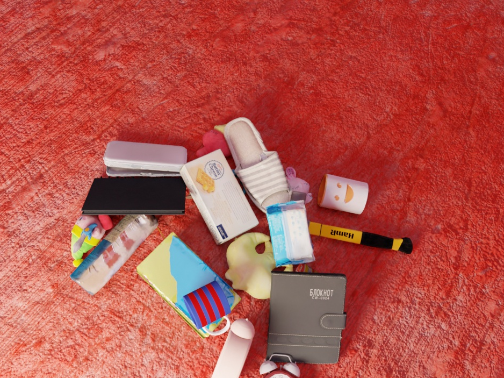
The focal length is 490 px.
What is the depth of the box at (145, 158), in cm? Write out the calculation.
Endpoints: (103, 158), (186, 158)
Real size ≈ 21.2 cm
Size in the image = 186 - 103 = 83 px
Distance = focal length · real size / size in the image = 490 · 21.2 / 83 = 125.2 cm
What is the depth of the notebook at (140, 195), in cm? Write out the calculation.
Endpoints: (86, 197), (185, 195)
Real size ≈ 23.6 cm
Size in the image = √((185 - 86)² + (197 - 195)²) = 99 px
Distance = focal length · real size / size in the image = 490 · 23.6 / 99 = 116.8 cm
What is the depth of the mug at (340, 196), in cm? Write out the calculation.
Endpoints: (319, 189), (367, 200)
Real size ≈ 12.2 cm
Size in the image = √((367 - 319)² + (200 - 189)²) = 49 px
Distance = focal length · real size / size in the image = 490 · 12.2 / 49 = 122.0 cm
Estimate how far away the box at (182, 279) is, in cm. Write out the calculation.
Endpoints: (155, 248), (223, 316)
Real size ≈ 21.5 cm
Size in the image = √((223 - 155)² + (316 - 248)²) = 96 px
Distance = focal length · real size / size in the image = 490 · 21.5 / 96 = 109.7 cm
